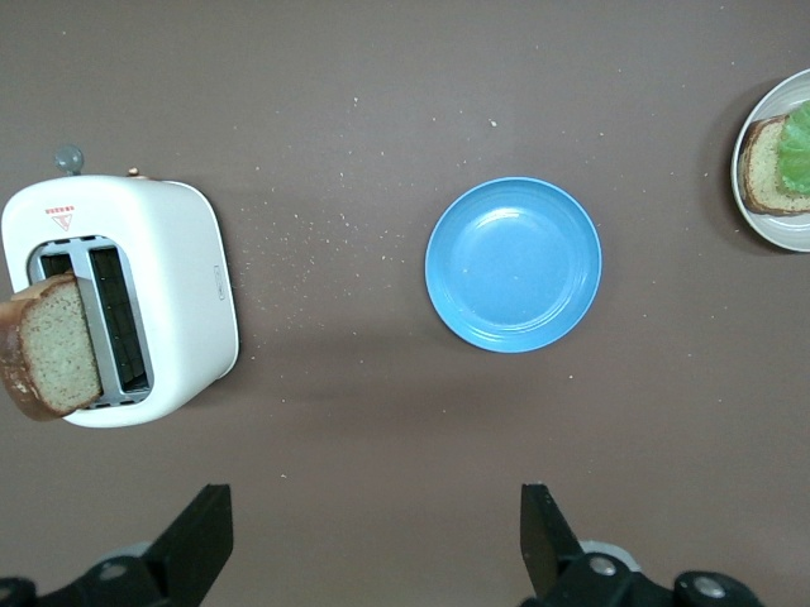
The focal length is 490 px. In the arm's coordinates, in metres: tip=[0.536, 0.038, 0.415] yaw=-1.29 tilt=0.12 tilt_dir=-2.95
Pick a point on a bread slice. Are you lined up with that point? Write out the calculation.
Bread slice: at (48, 367)
Spot straight below the gripper: (403, 289)
Offset right in the picture ≈ -0.268 m
Offset up in the picture ≈ -0.020 m
Picture right, in the arm's axes = (cos(yaw), sin(yaw)) = (cos(-1.29), sin(-1.29)) = (0.277, -0.961)
Picture up, in the arm's axes = (-sin(yaw), cos(yaw)) = (0.961, 0.277)
Move = offset right · picture right + offset up · picture up = -0.268 · (0.277, -0.961) + (-0.020) · (0.961, 0.277) = (-0.093, 0.252) m
Goal = tip + move = (0.536, 0.038) + (-0.093, 0.252) = (0.443, 0.290) m
Distance to move = √((-0.093)² + 0.252²) = 0.269 m
Lined up (within 0.02 m)? 0.269 ≥ 0.02, so no
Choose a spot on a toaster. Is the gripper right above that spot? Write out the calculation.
Toaster: at (139, 240)
Spot straight below the gripper: (403, 289)
Offset right in the picture ≈ -0.217 m
Offset up in the picture ≈ 0.072 m
Picture right, in the arm's axes = (cos(yaw), sin(yaw)) = (cos(-1.29), sin(-1.29)) = (0.277, -0.961)
Picture up, in the arm's axes = (-sin(yaw), cos(yaw)) = (0.961, 0.277)
Move = offset right · picture right + offset up · picture up = -0.217 · (0.277, -0.961) + 0.072 · (0.961, 0.277) = (0.009, 0.228) m
Goal = tip + move = (0.536, 0.038) + (0.009, 0.228) = (0.545, 0.266) m
Distance to move = √(0.009² + 0.228²) = 0.228 m
Lined up (within 0.02 m)? 0.228 ≥ 0.02, so no
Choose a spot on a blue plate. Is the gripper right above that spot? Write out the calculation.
Blue plate: at (513, 262)
Spot straight below the gripper: (403, 289)
Offset right in the picture ≈ 0.127 m
Offset up in the picture ≈ 0.030 m
Picture right, in the arm's axes = (cos(yaw), sin(yaw)) = (cos(-1.29), sin(-1.29)) = (0.277, -0.961)
Picture up, in the arm's axes = (-sin(yaw), cos(yaw)) = (0.961, 0.277)
Move = offset right · picture right + offset up · picture up = 0.127 · (0.277, -0.961) + 0.030 · (0.961, 0.277) = (0.064, -0.114) m
Goal = tip + move = (0.536, 0.038) + (0.064, -0.114) = (0.600, -0.076) m
Distance to move = √(0.064² + (-0.114)²) = 0.131 m
Lined up (within 0.02 m)? 0.131 ≥ 0.02, so no
